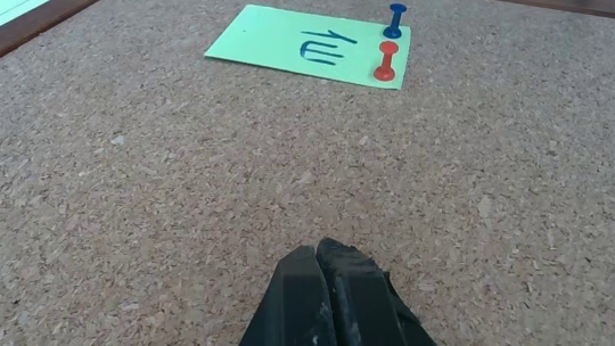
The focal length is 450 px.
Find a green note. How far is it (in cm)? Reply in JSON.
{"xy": [336, 48], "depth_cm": 17.8}
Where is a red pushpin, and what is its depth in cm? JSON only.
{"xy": [385, 73], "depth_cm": 16.1}
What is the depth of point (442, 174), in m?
0.13
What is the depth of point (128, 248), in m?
0.11
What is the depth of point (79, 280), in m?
0.10
